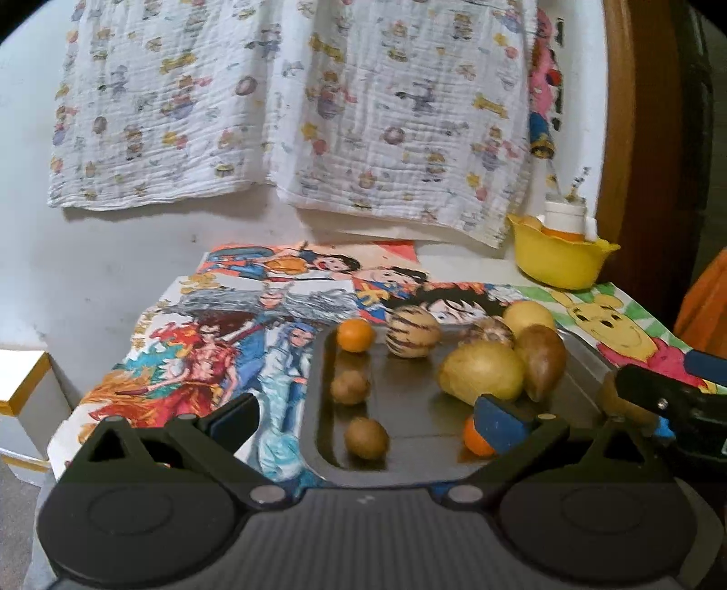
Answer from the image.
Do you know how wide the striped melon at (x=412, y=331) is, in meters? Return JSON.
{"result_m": 0.05}
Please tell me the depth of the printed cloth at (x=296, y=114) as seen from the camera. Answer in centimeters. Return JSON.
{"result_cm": 44}
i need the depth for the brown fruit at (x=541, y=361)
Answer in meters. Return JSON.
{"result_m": 0.26}
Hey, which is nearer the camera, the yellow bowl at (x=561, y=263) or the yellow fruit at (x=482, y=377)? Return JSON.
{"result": "yellow fruit"}
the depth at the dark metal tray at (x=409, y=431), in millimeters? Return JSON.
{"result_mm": 238}
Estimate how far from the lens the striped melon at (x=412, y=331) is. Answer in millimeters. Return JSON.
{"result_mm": 300}
